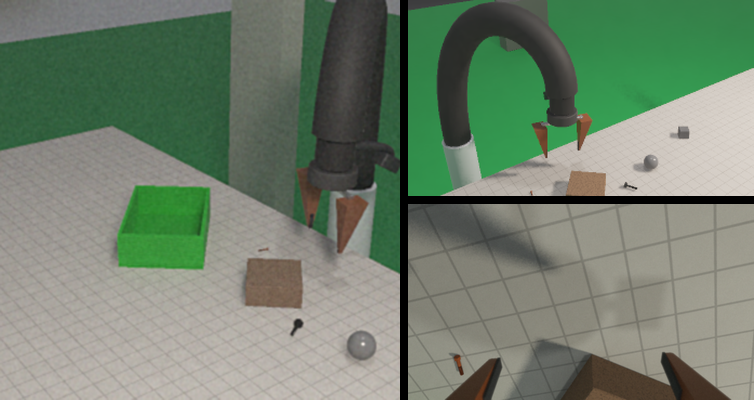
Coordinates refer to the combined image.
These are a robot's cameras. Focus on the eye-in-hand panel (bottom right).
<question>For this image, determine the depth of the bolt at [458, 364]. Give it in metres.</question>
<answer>0.218m</answer>
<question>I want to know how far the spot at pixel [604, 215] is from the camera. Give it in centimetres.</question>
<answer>16.2cm</answer>
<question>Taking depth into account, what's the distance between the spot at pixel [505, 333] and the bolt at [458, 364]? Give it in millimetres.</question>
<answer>49mm</answer>
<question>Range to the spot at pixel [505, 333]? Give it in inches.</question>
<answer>8.1in</answer>
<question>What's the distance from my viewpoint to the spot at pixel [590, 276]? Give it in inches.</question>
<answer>7.2in</answer>
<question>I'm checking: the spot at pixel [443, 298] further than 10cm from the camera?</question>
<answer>yes</answer>
